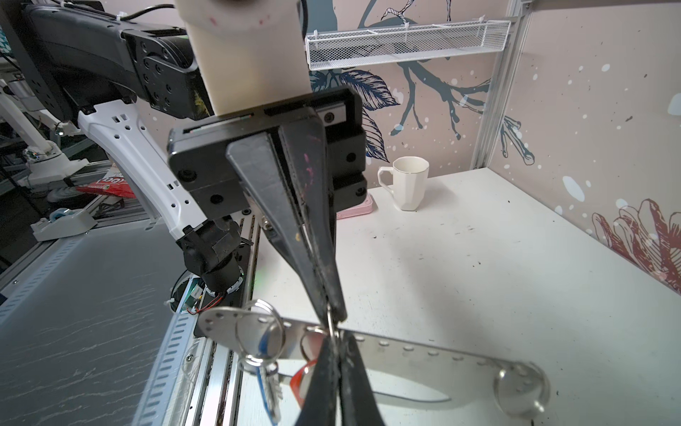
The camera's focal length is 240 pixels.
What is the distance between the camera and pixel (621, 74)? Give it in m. 0.45
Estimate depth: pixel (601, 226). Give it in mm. 515
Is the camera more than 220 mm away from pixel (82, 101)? Yes.
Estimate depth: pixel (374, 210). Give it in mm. 629
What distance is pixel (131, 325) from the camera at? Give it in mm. 424
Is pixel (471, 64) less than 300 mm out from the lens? No.
